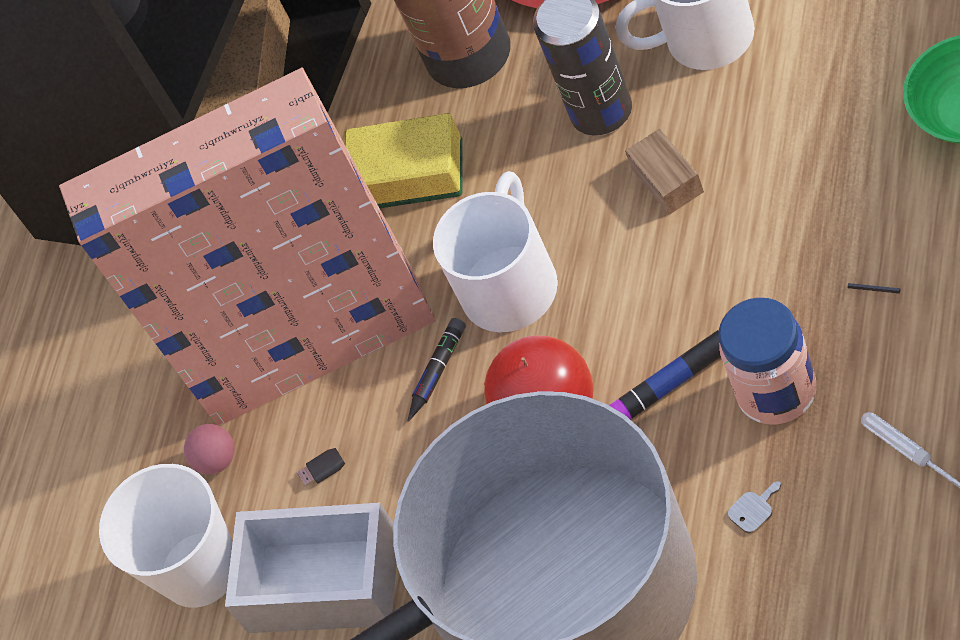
| camera range to the bin at [312, 568] | 1.84 m |
| real distance the bin at [312, 568] to the cup at [167, 533] | 0.12 m |
| depth reading for the cup at [167, 533] | 1.87 m |
| the surface at [869, 429] depth (from camera) | 1.78 m |
| 3D distance between the surface at [262, 10] and the pot at [541, 529] | 0.54 m |
